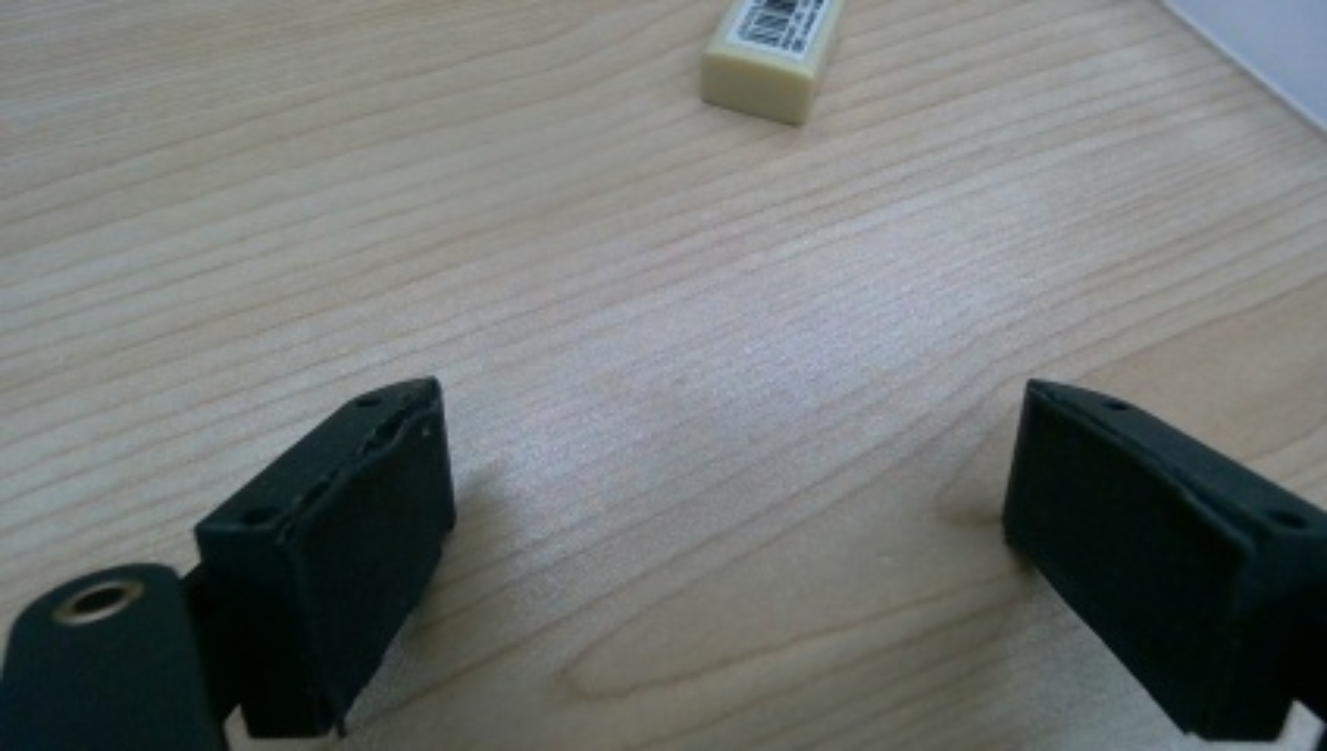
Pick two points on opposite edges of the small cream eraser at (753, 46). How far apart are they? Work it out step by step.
Actual size ≈ 2.2 cm
Edges: (715, 37), (824, 64)
Size in the image = √((824 − 715)² + (64 − 37)²) = 112 px
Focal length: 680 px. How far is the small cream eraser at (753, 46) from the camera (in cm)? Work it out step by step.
Depth = focal length × actual size ÷ size in the image = 680 × 2.2 ÷ 112 = 13.4 cm
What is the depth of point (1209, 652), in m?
0.062
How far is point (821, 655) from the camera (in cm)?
9.4
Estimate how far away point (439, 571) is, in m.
0.098
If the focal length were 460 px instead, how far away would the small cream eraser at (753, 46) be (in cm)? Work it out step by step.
Depth = focal length × actual size ÷ size in the image = 460 × 2.2 ÷ 112 = 9.0 cm
